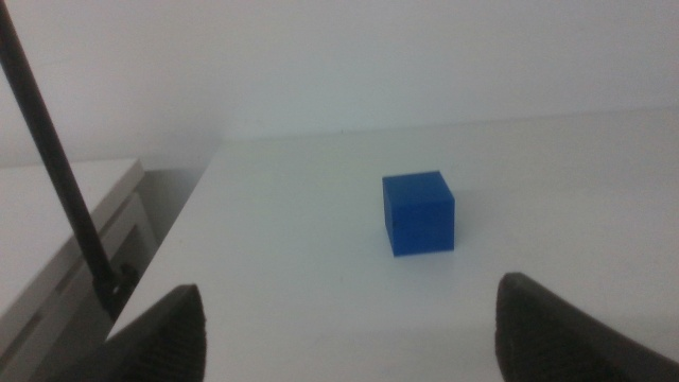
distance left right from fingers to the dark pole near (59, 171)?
Left: 10.3 inches

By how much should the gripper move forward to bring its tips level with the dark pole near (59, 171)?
Around 12.8 inches

